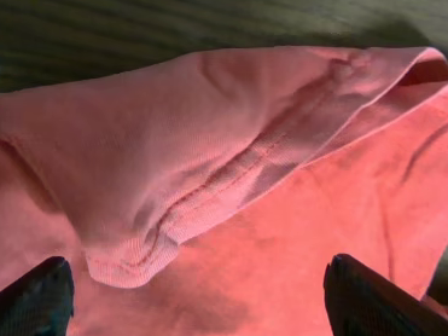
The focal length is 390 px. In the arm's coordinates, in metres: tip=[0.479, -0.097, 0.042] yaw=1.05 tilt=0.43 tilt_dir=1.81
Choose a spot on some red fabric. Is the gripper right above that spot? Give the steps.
Red fabric: at (214, 167)
Where the gripper would land: (163, 224)
Error right in the picture ≈ 0.018 m
Error up in the picture ≈ 0.017 m
Picture right, in the arm's axes = (cos(yaw), sin(yaw)) = (cos(1.05), sin(1.05)) = (0.498, 0.867)
Picture up, in the arm's axes = (-sin(yaw), cos(yaw)) = (-0.867, 0.498)
Move = error right * picture right + error up * picture up = 0.018 * (0.498, 0.867) + 0.017 * (-0.867, 0.498) = (-0.006, 0.024) m
Goal = tip + move = (0.479, -0.097) + (-0.006, 0.024) = (0.473, -0.073) m
Length of the move = sqrt((-0.006)^2 + 0.024^2) = 0.025 m
Lined up (within 0.02 m)? 0.025 >= 0.02, so no
